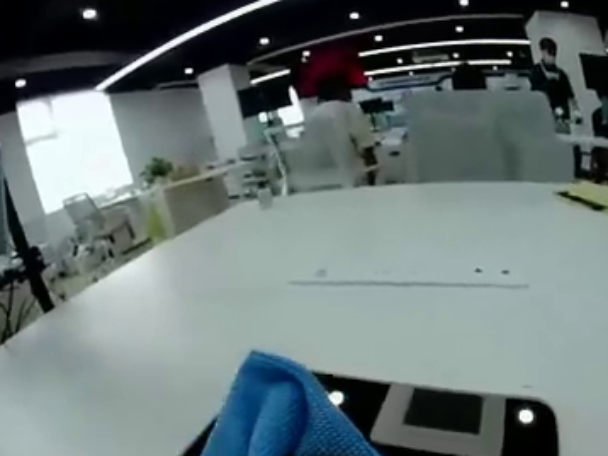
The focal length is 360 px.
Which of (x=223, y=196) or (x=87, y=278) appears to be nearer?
(x=87, y=278)

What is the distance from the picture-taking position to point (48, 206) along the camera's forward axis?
3.875m

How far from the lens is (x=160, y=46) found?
4.105 m

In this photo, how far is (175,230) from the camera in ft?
12.073

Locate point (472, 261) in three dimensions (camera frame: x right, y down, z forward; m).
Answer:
(0.213, 0.032, 0.415)

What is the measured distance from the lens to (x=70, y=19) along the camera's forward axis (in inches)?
110.52

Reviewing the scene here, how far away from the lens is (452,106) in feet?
3.028

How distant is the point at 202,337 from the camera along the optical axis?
0.354 meters

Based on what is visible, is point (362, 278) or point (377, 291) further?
point (362, 278)

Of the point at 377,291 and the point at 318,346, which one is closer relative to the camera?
the point at 318,346

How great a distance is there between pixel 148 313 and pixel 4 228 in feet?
1.263

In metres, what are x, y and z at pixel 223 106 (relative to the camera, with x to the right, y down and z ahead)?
(-1.334, -2.199, 6.008)

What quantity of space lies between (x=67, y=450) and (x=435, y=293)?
38.0 cm

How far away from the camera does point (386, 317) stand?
32.9cm

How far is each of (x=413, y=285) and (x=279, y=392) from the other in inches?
11.47

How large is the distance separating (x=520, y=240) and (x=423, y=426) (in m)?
0.375

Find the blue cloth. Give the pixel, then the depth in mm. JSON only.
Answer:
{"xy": [284, 410], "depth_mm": 115}

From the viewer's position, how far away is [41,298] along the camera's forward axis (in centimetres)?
67.5
